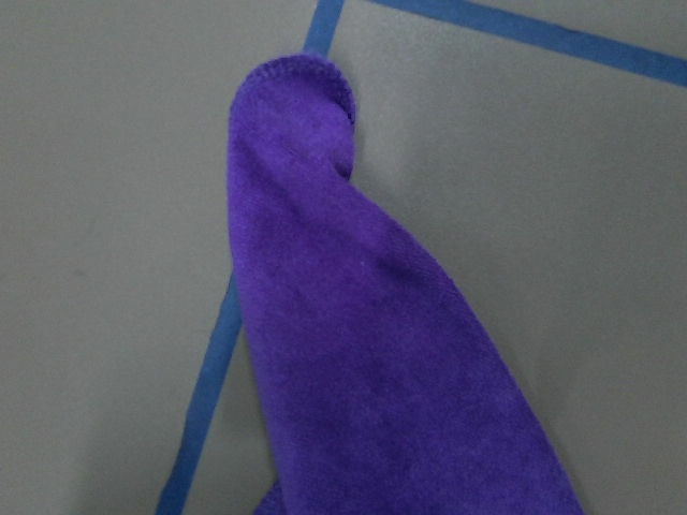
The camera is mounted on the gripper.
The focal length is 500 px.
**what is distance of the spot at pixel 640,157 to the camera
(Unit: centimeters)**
Estimated at 18.5 cm.

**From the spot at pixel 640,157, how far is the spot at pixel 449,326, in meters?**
Best guess: 0.097 m.

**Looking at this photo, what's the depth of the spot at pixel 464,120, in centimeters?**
Its depth is about 18.9 cm.

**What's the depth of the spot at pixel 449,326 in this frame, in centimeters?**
Its depth is about 17.5 cm.

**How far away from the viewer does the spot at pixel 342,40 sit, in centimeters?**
19.3 cm.

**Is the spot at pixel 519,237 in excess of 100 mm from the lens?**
Yep.

